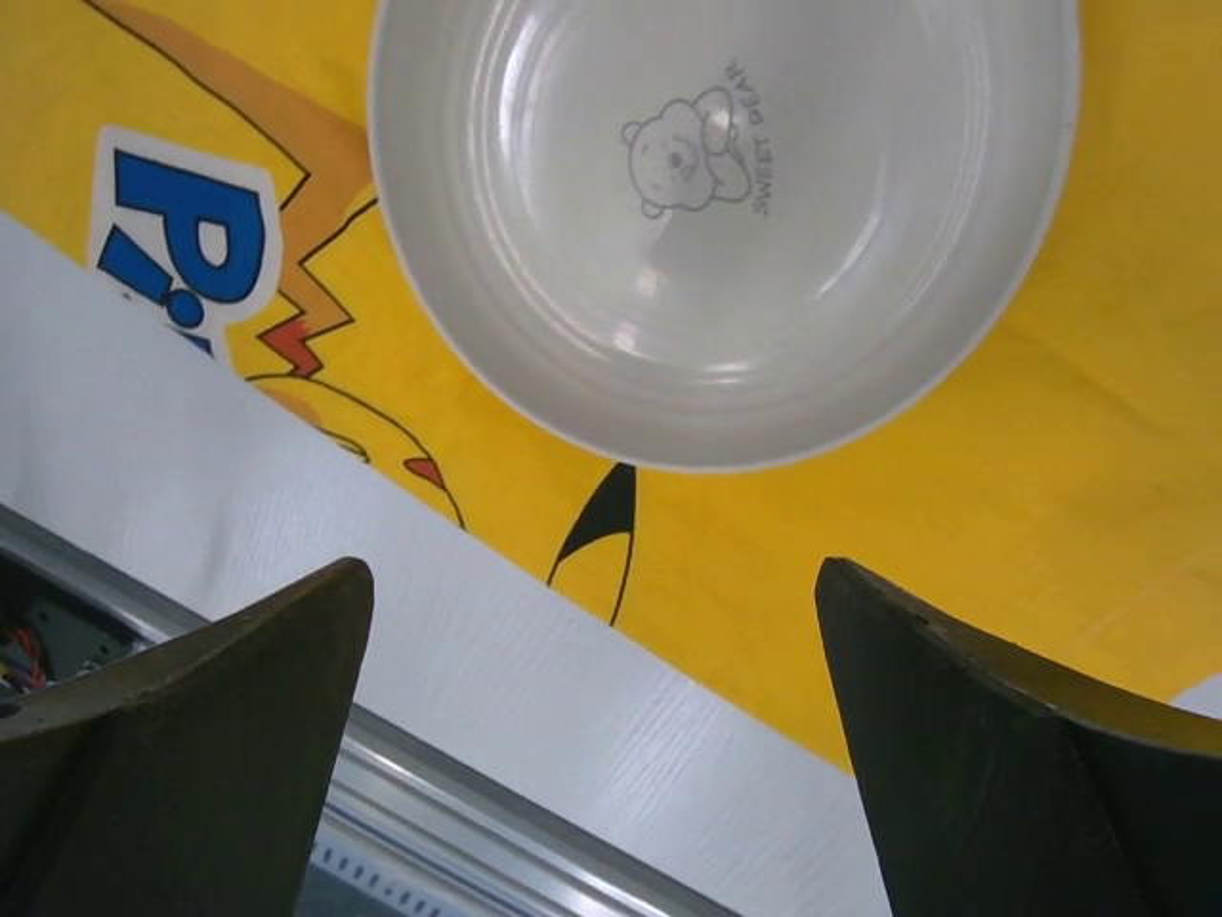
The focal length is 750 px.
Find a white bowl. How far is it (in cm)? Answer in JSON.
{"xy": [726, 209], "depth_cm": 23.7}
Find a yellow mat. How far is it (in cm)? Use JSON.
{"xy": [917, 516], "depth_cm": 27.0}
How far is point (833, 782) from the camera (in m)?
0.340
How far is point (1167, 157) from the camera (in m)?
0.203
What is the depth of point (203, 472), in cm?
35.5
